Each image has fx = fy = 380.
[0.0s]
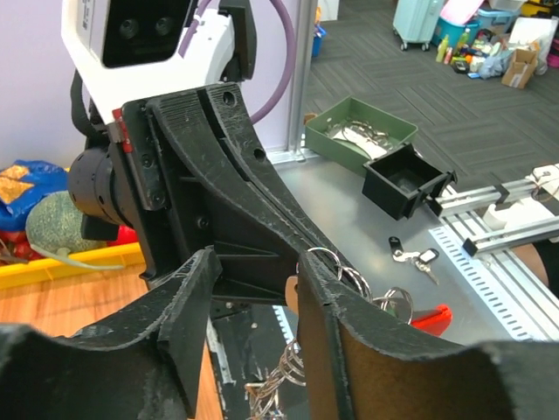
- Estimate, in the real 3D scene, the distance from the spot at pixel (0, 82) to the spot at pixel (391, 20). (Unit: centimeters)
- 410.6 centimetres.
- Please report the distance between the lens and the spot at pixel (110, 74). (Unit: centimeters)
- 16.3 centimetres.
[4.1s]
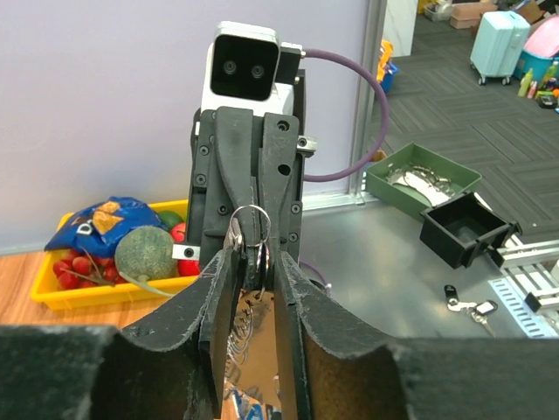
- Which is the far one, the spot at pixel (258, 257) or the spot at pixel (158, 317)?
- The spot at pixel (258, 257).
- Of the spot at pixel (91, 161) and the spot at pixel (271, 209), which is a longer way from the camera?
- The spot at pixel (91, 161).
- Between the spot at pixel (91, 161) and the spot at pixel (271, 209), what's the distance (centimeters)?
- 75.1 centimetres.
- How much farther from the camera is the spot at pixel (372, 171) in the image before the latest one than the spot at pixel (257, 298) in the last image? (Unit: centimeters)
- 61.4 centimetres.
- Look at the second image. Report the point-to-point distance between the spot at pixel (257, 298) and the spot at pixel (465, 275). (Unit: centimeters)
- 73.5 centimetres.
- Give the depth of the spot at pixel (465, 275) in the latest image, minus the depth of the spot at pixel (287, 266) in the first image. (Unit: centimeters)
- 61.3 centimetres.
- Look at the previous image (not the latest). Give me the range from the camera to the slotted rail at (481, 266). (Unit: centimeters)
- 71.4 centimetres.
